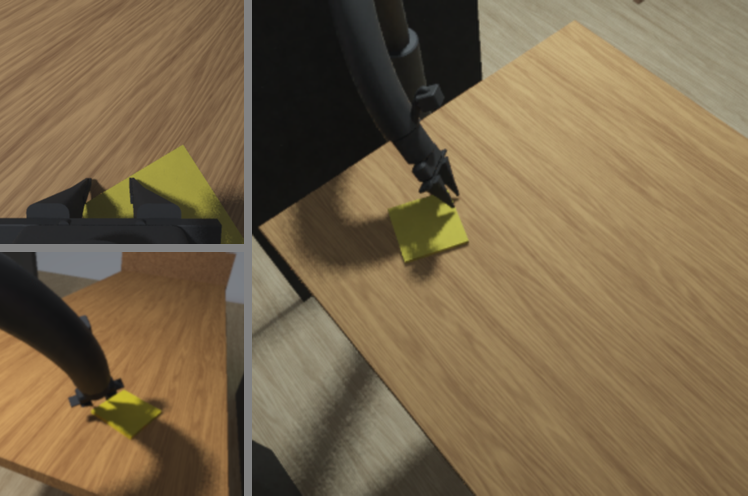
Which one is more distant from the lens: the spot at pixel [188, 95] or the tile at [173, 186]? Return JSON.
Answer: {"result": "spot at pixel [188, 95]"}
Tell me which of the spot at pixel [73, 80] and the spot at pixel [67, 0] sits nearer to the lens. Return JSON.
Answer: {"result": "spot at pixel [73, 80]"}
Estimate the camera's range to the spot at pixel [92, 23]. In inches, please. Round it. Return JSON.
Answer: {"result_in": 9}
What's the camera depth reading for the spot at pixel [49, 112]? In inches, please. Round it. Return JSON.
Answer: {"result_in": 7}
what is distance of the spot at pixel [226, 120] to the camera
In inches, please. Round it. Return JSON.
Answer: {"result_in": 9}
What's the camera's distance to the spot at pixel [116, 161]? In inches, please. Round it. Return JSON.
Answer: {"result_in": 7}
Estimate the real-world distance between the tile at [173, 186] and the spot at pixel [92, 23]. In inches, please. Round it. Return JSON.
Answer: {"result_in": 7}
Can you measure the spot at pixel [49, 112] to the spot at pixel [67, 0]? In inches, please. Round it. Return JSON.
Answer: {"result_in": 5}
